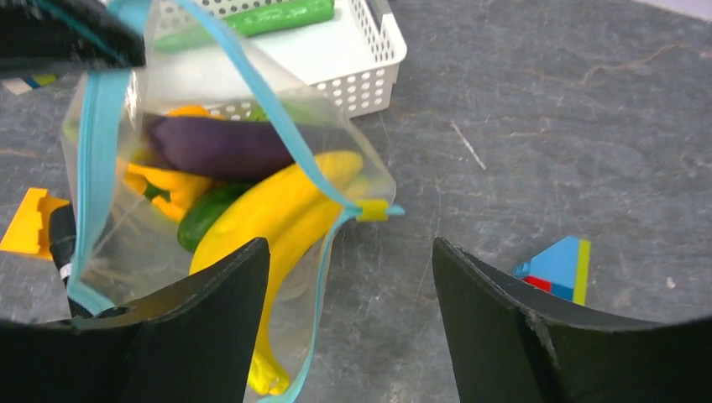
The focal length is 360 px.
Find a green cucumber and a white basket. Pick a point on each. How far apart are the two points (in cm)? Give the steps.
Green cucumber: pixel (211, 205), depth ~ 23.9 cm
White basket: pixel (352, 56), depth ~ 45.0 cm
Gap across the image ~ 20.5 cm
Depth gap = 45.0 - 23.9 = 21.1 cm
Straight-line distance = sqrt(gap across the image**2 + depth gap**2) = sqrt(20.5**2 + 21.1**2) = 29.4 cm
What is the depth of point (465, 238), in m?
0.359
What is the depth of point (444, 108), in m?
0.421
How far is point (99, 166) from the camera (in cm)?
14.9
